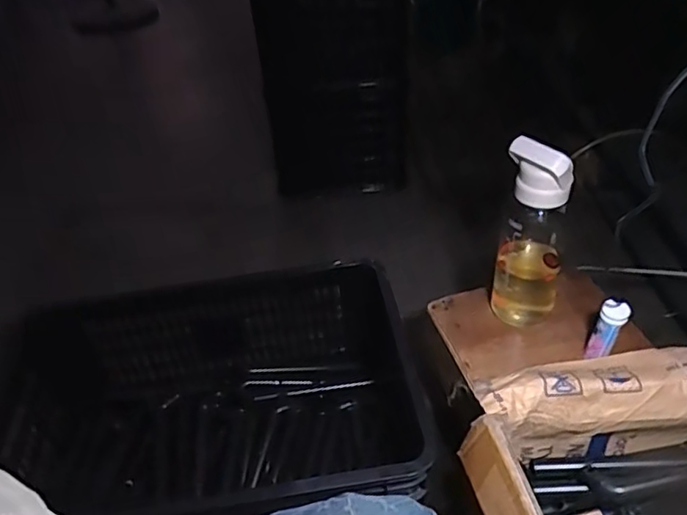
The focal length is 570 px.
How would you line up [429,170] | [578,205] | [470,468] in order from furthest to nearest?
[429,170] → [578,205] → [470,468]

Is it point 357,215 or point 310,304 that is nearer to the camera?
point 310,304

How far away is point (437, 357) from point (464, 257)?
59.5 cm

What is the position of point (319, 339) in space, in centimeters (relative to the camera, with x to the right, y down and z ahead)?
(-4.0, 13.8, 96.4)

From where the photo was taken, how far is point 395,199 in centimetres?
158.1

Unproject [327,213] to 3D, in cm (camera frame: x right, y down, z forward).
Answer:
(-4.4, -12.2, 160.1)

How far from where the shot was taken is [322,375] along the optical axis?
99.2cm

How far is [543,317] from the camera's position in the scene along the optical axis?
0.836 m

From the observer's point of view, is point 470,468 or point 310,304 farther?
point 310,304

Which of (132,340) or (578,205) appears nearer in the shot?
(132,340)

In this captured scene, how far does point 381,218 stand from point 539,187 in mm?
927

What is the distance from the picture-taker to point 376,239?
161.7 cm

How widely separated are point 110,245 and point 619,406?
143.4 centimetres

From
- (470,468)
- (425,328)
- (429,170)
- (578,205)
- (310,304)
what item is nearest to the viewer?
(470,468)

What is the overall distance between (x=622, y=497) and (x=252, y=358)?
21.88 inches

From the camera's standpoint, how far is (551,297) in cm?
84.1

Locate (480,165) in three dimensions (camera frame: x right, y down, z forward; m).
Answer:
(0.368, -0.247, 1.539)

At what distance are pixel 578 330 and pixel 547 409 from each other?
0.255 m

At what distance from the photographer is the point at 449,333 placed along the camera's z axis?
0.830m

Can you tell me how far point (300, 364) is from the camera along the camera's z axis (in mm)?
972

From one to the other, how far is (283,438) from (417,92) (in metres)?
0.901

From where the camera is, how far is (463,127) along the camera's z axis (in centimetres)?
150.6

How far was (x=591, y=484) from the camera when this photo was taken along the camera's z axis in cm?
62.8
